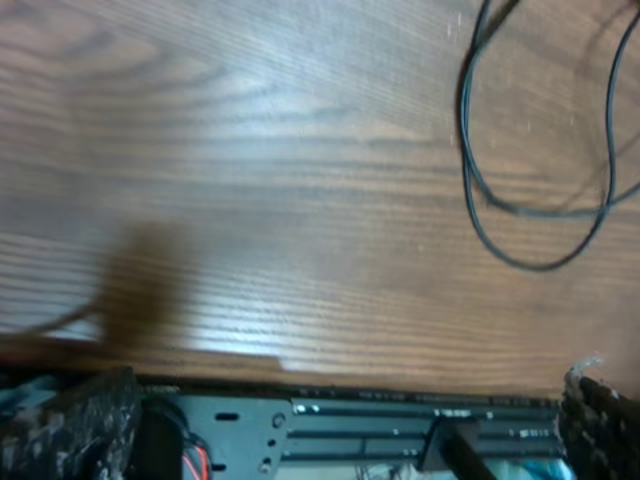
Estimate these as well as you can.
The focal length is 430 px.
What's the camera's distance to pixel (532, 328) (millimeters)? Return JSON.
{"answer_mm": 382}
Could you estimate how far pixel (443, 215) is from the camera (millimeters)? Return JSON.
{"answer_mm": 325}
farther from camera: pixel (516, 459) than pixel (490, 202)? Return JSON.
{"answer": true}
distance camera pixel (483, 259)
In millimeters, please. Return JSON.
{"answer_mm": 346}
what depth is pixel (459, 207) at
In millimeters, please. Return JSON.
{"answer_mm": 326}
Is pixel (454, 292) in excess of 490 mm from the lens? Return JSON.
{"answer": false}
